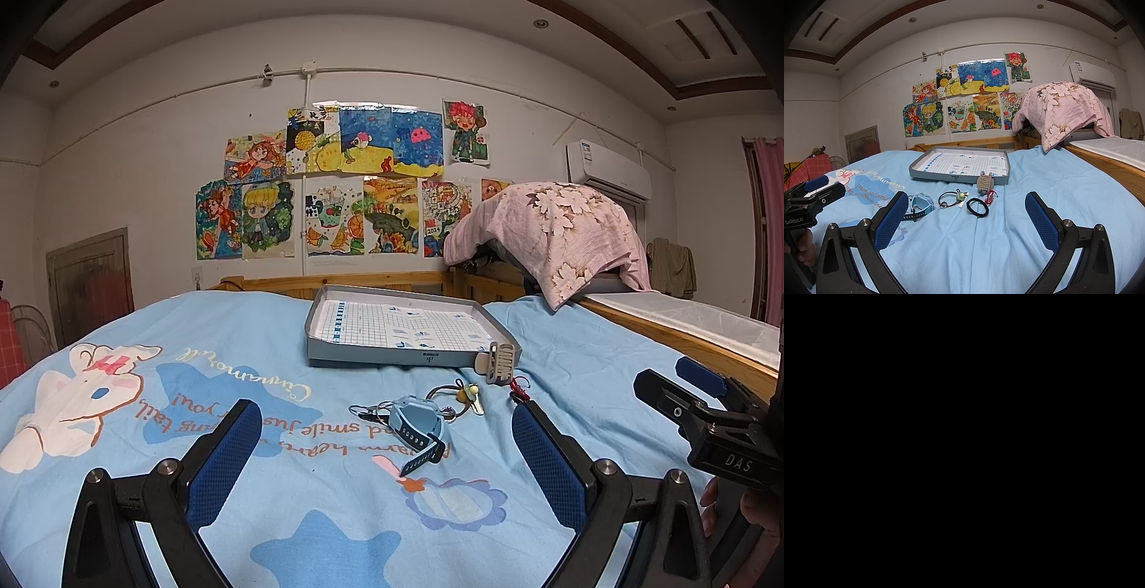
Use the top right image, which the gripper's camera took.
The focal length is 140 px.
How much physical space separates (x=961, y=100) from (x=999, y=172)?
41.05 inches

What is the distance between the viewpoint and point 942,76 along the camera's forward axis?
1304mm

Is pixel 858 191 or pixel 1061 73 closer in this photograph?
pixel 858 191

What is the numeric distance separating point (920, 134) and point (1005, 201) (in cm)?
134.8

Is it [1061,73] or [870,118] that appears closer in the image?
[1061,73]

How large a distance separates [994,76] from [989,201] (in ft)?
4.223

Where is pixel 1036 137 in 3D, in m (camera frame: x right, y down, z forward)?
(0.501, -0.111, 0.905)

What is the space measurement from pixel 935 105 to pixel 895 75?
28.38 inches

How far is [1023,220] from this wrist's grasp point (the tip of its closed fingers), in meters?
0.140

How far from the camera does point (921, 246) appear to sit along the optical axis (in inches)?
7.14

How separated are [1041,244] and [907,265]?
193 millimetres

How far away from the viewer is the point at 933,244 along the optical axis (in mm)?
189

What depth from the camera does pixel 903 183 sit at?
1.478 ft

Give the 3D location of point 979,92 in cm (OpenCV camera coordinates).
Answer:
(13.6, -60.2, 127.8)

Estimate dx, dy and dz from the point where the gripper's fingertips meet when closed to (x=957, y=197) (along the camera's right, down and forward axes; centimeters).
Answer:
(-2.2, 7.5, 21.0)

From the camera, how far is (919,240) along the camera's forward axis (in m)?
0.196

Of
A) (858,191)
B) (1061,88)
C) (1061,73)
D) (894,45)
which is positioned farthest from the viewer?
(894,45)

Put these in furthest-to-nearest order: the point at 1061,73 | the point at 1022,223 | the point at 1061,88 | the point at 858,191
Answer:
1. the point at 1061,73
2. the point at 1061,88
3. the point at 858,191
4. the point at 1022,223

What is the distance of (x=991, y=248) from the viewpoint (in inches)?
6.73

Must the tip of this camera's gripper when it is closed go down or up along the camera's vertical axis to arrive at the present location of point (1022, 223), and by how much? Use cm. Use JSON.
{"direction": "down", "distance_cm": 7.8}

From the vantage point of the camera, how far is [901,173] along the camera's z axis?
50.4 centimetres

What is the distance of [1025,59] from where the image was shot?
112.3 cm

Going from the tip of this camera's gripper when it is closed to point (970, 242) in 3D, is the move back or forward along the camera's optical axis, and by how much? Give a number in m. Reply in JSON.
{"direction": "forward", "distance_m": 0.060}

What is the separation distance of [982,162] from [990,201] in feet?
0.827

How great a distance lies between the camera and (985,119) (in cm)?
132.3

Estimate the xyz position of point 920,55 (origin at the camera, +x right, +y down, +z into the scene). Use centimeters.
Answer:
(-53.8, -116.0, 128.7)
